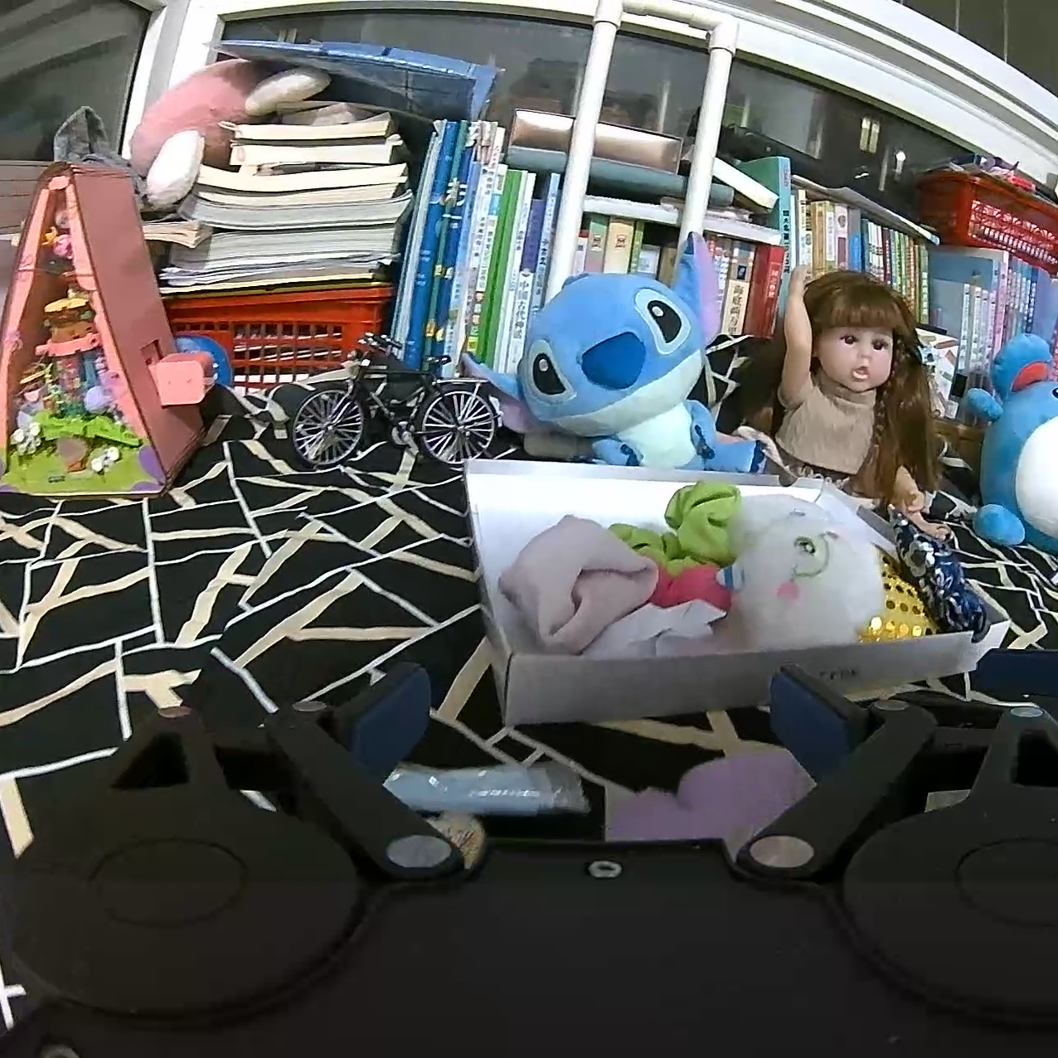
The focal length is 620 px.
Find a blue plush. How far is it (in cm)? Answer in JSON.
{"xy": [609, 368], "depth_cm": 44.4}
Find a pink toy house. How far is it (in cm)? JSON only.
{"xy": [94, 398], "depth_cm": 33.0}
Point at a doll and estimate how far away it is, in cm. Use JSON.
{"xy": [840, 387], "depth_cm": 51.5}
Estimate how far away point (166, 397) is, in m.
0.375
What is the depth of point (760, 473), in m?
0.496
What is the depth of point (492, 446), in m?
0.558
